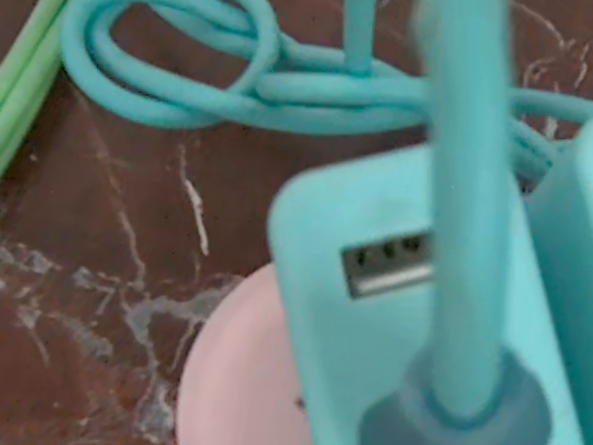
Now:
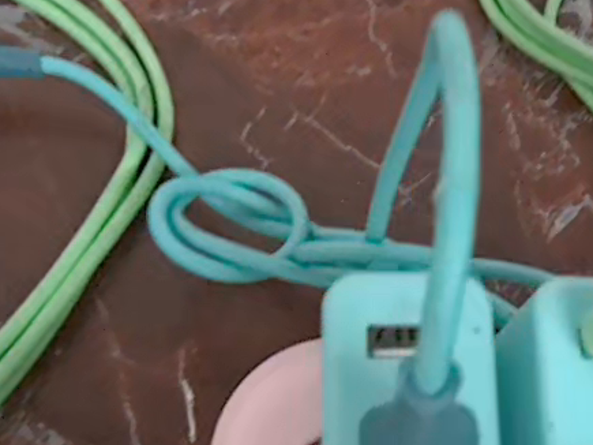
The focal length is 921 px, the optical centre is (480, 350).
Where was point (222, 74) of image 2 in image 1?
out of view
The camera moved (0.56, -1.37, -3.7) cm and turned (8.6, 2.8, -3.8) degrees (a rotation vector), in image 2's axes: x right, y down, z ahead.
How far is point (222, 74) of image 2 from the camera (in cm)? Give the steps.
In image 1: out of view, so can't triangulate
Depth ~ 23.1 cm
